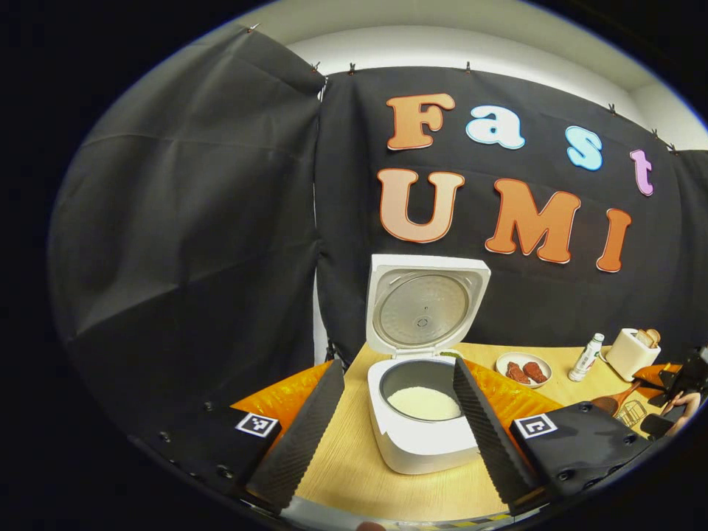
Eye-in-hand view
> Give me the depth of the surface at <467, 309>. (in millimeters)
441 mm
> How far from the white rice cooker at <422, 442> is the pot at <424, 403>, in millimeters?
236 mm
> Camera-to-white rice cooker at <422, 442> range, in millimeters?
228 mm
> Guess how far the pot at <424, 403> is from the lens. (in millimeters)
438 mm
